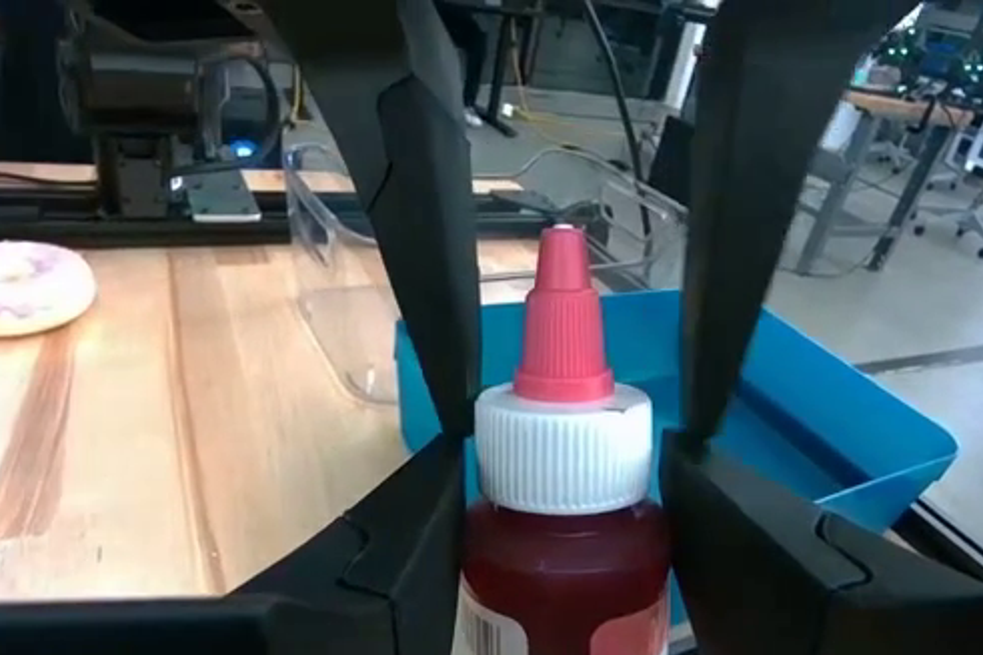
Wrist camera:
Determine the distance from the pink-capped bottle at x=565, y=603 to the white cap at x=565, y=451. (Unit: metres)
About 0.021 m.
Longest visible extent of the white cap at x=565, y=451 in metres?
Probably 0.025 m.
